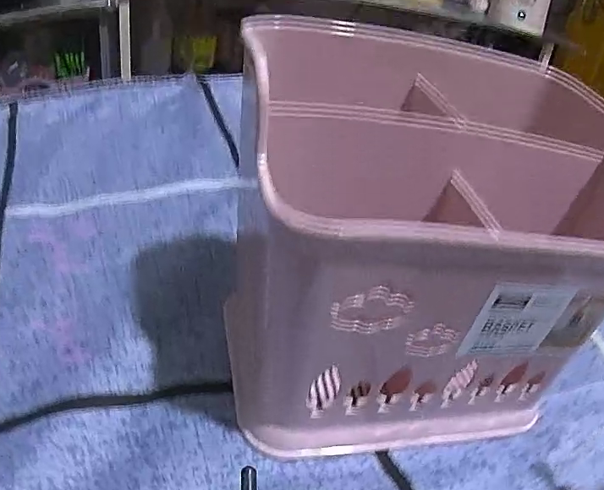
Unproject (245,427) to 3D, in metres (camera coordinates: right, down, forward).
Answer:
(-0.022, 0.072, 0.196)

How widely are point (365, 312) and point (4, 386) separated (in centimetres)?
15.6

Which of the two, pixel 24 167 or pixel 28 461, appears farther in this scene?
pixel 24 167

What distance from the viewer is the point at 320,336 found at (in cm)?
15.6

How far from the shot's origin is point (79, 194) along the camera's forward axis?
309 millimetres

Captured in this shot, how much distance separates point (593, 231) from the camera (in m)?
0.193

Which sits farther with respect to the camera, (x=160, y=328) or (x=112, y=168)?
(x=112, y=168)

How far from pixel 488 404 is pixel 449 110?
122mm

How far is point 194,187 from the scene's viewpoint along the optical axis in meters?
0.328

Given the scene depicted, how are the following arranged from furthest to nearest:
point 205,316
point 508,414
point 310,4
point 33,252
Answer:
point 310,4 → point 33,252 → point 205,316 → point 508,414

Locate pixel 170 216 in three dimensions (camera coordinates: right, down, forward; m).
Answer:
(-0.076, -0.018, 0.301)

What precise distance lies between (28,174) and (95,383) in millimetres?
193

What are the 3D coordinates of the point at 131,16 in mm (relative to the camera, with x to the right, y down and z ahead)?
(-322, -484, 948)

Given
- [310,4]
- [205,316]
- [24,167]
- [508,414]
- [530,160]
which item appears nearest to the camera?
[530,160]

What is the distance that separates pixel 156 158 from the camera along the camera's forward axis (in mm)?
352

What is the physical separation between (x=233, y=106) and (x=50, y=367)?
10.79 inches

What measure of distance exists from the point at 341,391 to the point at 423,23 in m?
1.422

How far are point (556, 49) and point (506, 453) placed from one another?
1356mm

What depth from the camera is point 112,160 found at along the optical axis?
0.345 meters

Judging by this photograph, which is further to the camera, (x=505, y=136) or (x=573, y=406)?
(x=573, y=406)

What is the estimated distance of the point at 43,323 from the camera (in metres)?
0.223

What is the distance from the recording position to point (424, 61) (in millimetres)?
202

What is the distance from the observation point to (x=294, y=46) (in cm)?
18.9
